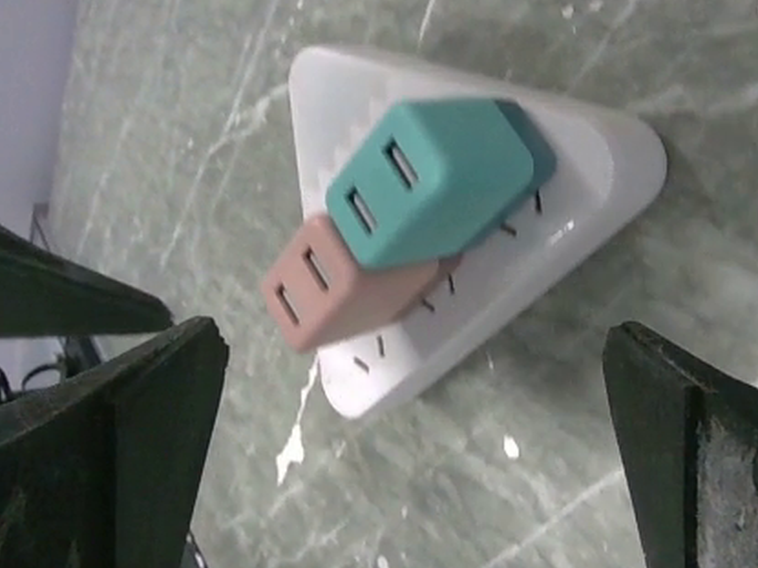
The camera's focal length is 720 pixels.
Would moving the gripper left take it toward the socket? nope
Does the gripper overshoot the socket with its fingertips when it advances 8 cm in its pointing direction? yep
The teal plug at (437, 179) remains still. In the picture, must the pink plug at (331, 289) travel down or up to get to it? up
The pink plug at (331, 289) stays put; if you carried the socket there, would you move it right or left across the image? left
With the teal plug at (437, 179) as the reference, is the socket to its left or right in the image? right
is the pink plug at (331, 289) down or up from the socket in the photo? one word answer down
